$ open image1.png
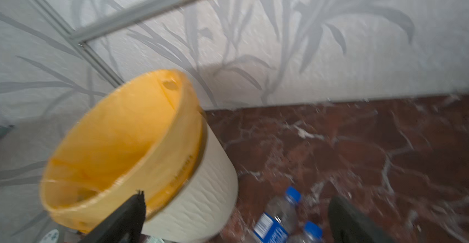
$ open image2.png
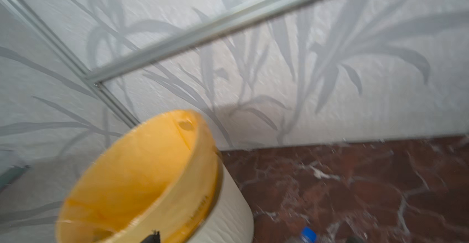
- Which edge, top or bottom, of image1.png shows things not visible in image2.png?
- Bottom.
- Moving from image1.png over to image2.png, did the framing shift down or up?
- Up.
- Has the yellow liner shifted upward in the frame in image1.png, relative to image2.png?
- Yes.
